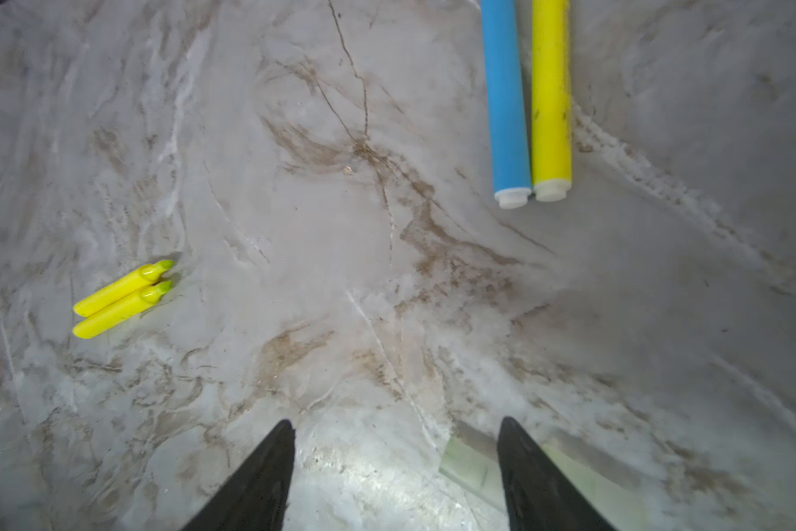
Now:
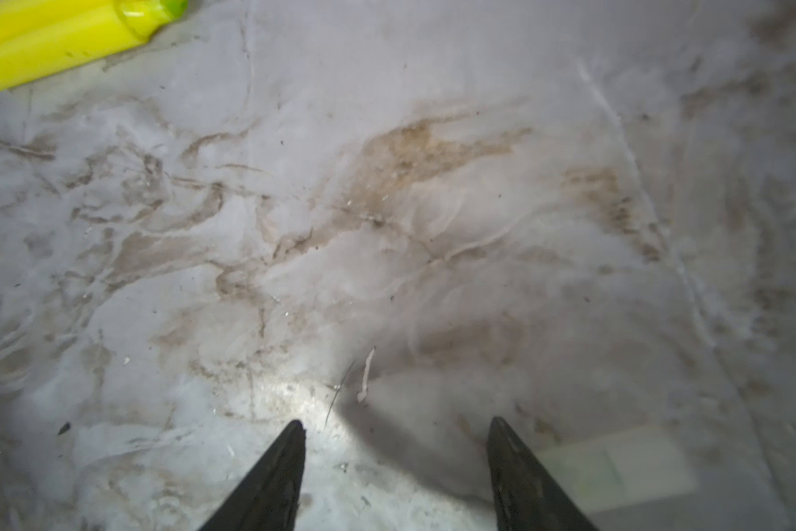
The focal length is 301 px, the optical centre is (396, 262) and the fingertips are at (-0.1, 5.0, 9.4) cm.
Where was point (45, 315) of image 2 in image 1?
[124, 467]
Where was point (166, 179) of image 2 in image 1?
[174, 377]
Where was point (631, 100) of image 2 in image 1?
[373, 310]
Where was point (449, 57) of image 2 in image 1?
[292, 295]
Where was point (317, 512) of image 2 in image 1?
out of view
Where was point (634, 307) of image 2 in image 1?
[395, 427]
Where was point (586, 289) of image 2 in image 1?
[372, 420]
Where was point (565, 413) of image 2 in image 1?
[376, 497]
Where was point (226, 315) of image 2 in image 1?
[210, 456]
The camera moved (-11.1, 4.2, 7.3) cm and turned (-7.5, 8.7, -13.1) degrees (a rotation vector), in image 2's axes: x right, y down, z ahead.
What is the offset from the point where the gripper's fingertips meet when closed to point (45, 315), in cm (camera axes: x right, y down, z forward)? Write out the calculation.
Match in image 1: (124, 467)
Lens distortion: small, but non-square pixels can throw off triangulation
Depth ~ 14.4 cm
Right of the camera = (x - centre x) * depth / focal length = (45 - 396) * 14.4 / 301 = -16.8 cm
Down from the camera = (y - centre y) * depth / focal length = (315 - 262) * 14.4 / 301 = 2.5 cm
Offset = (right, down, depth) - fingertips = (-16.8, 2.5, 14.4) - (-0.1, 5.0, 9.4) = (-16.7, -2.5, 5.0) cm
Between the fingers? no
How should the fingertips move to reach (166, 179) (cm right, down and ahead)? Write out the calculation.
Match in image 1: (174, 377)
Lens distortion: small, but non-square pixels can throw off triangulation
Depth ~ 12.9 cm
Right of the camera ~ -9.8 cm
Down from the camera ~ -3.3 cm
Offset = (right, down, depth) - fingertips = (-9.8, -3.3, 12.9) - (-0.1, 5.0, 9.4) = (-9.7, -8.3, 3.5) cm
Between the fingers? no
